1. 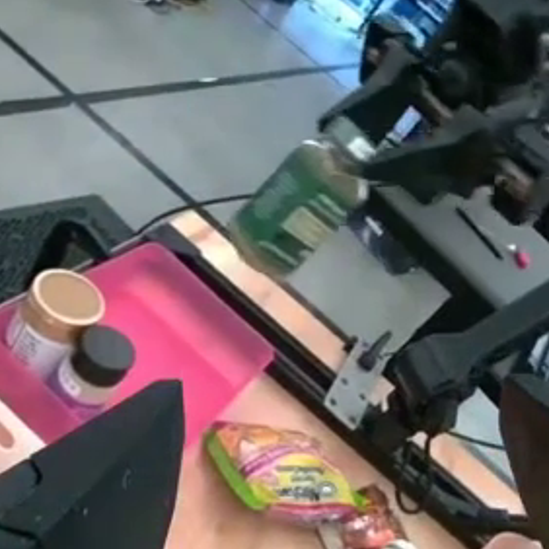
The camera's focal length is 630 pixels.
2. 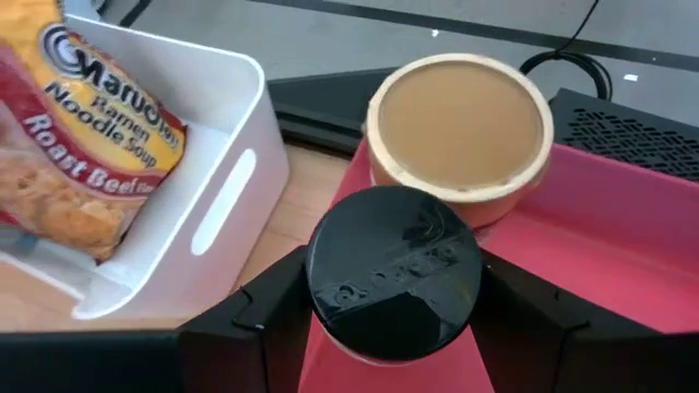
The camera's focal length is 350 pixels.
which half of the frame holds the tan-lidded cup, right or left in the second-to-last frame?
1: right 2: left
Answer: 2
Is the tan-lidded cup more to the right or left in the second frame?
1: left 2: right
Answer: 2
